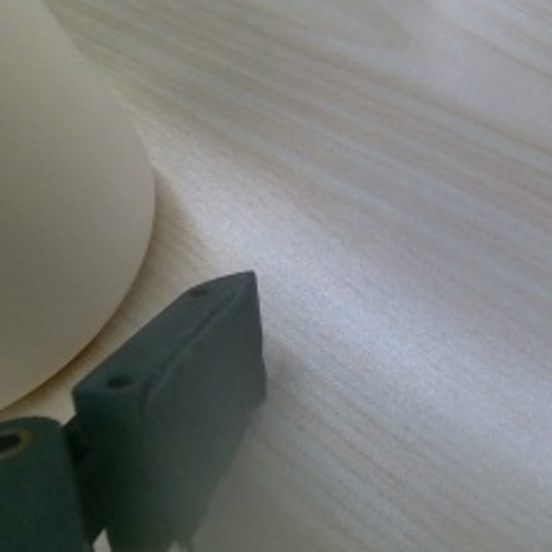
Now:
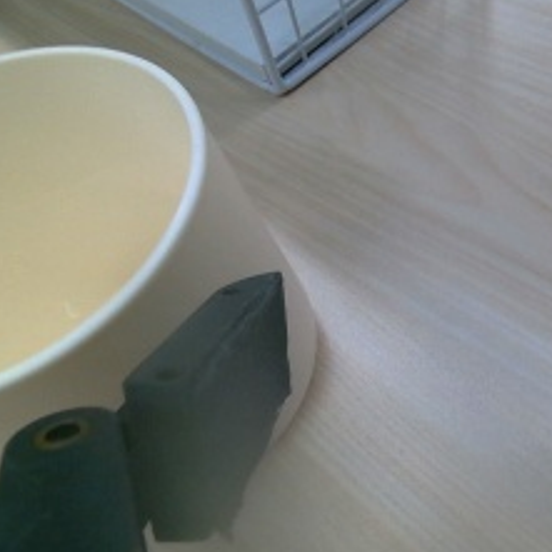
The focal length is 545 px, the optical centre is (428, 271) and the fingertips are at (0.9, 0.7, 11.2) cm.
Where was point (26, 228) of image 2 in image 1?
out of view
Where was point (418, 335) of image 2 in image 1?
[315, 208]
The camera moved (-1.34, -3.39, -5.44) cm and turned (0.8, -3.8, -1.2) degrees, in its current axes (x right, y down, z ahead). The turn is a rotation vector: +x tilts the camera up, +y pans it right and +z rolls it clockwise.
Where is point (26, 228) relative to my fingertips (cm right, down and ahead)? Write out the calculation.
Match in image 1: out of view, so can't triangulate
Depth by eye ≈ 14.6 cm
Right of the camera = (x - centre x) · depth / focal length = (26 - 428) · 14.6 / 545 = -10.8 cm
Down from the camera = (y - centre y) · depth / focal length = (228 - 271) · 14.6 / 545 = -1.2 cm
From the fingertips = (right, down, depth) - fingertips = (-10.8, -1.2, 14.6) - (0.9, 0.7, 11.2) = (-11.7, -1.9, 3.4) cm
Between the fingers? no
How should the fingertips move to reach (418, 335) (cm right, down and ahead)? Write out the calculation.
Match in image 1: (315, 208)
Lens distortion: small
Corrected for the turn = (315, 208) rotated by (-0.8, 3.8, 1.2) degrees = (354, 214)
Shift in y = 214 - 335 = -121 px
Pixels from centre = 214 - 271 = -57 px
Depth = (focal length · move down - pixels from centre · move ahead) / shift = (545 · (-3.39) - (-57) · (-5.44)) / (-121) = (-1847.55 - 310.08) / (-121) = -2157.63 / (-121) = 17.8 cm
Right of the camera = (x - centre x) · depth / focal length = (418 - 428) · 17.8 / 545 = -0.3 cm
Down from the camera = (y - centre y) · depth / focal length = (335 - 271) · 17.8 / 545 = 2.1 cm
From the fingertips = (right, down, depth) - fingertips = (-0.3, 2.1, 17.8) - (0.9, 0.7, 11.2) = (-1.2, 1.4, 6.6) cm
Between the fingers? no
